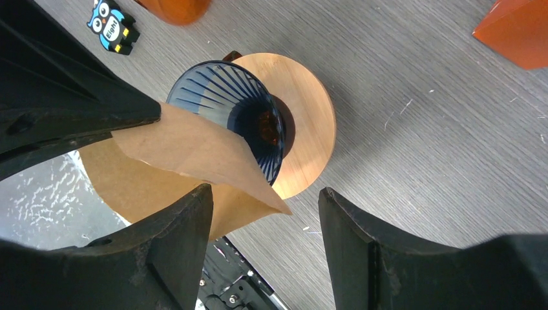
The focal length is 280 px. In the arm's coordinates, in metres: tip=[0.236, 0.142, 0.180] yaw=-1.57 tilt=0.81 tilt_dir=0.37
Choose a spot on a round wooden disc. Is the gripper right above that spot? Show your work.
Round wooden disc: at (291, 83)
Going straight down, the gripper lands at: (264, 192)
Gap right in the picture ≈ -0.007 m, ignoring height (the point only appears right of the landing spot because of the viewpoint)
Gap up in the picture ≈ 0.066 m
Picture right, in the arm's axes = (cos(yaw), sin(yaw)) = (cos(-1.57), sin(-1.57)) = (0.001, -1.000)
Picture up, in the arm's axes = (-sin(yaw), cos(yaw)) = (1.000, 0.001)
Move = gap right × picture right + gap up × picture up = -0.007 × (0.001, -1.000) + 0.066 × (1.000, 0.001) = (0.066, 0.007) m
New position = tip + move = (0.236, 0.142) + (0.066, 0.007) = (0.302, 0.149) m
Distance to move = √(0.066² + 0.007²) = 0.066 m
Lined up (within 0.02 m)? 0.066 ≥ 0.02, so no
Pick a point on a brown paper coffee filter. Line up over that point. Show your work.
Brown paper coffee filter: at (178, 153)
Going straight down, the gripper lands at: (264, 192)
Gap right in the picture ≈ -0.041 m
Gap up in the picture ≈ 0.022 m
Picture right, in the arm's axes = (cos(yaw), sin(yaw)) = (cos(-1.57), sin(-1.57)) = (0.001, -1.000)
Picture up, in the arm's axes = (-sin(yaw), cos(yaw)) = (1.000, 0.001)
Move = gap right × picture right + gap up × picture up = -0.041 × (0.001, -1.000) + 0.022 × (1.000, 0.001) = (0.022, 0.041) m
New position = tip + move = (0.236, 0.142) + (0.022, 0.041) = (0.258, 0.183) m
Distance to move = √(0.022² + 0.041²) = 0.047 m
Lined up to begin with (within 0.02 m)? 0.047 ≥ 0.02, so no
